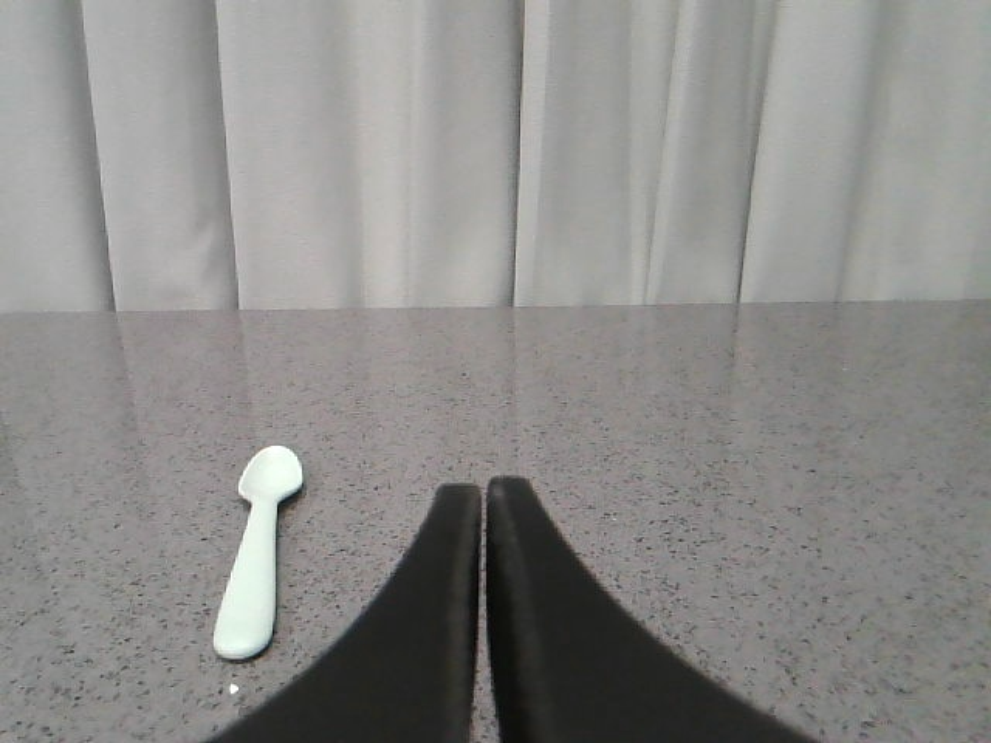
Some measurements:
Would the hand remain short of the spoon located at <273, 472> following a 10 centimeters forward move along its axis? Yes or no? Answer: yes
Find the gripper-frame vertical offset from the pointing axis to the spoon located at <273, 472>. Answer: Move the gripper 14.5 centimeters down.
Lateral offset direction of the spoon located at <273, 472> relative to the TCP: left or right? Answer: Left, I think.
